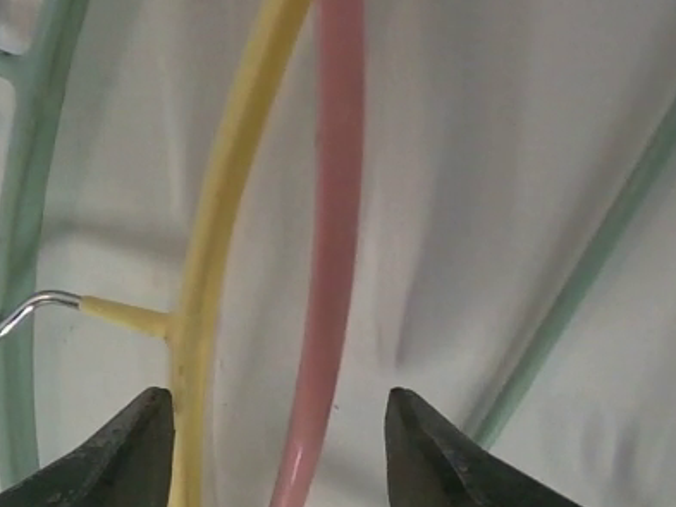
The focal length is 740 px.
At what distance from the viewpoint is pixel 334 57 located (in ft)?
0.448

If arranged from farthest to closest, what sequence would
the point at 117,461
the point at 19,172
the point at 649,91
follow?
the point at 19,172
the point at 649,91
the point at 117,461

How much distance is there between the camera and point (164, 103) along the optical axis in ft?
0.493

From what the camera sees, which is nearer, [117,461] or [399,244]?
[117,461]

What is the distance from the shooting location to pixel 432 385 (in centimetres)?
15.6

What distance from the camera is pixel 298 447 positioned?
0.154m

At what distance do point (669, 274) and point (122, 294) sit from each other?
0.367ft

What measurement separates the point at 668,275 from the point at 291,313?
0.241ft

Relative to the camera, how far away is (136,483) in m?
0.103

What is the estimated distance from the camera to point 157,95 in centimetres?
15.0

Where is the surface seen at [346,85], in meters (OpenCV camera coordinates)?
(0.001, -0.030, 0.138)

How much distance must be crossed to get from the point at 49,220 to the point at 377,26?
8.1cm

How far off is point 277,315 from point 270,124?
0.130 feet

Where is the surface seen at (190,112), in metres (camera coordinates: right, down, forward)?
(-0.030, -0.028, 0.150)

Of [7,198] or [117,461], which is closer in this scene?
[117,461]

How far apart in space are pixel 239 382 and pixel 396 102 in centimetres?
6.9

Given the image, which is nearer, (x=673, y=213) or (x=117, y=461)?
(x=117, y=461)

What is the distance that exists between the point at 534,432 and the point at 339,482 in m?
0.044

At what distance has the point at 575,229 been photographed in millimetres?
143

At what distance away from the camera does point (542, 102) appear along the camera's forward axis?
0.138 meters

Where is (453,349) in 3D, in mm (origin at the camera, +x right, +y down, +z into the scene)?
(23, 20, 153)

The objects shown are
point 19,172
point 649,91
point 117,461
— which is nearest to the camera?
point 117,461

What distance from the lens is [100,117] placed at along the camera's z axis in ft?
0.503
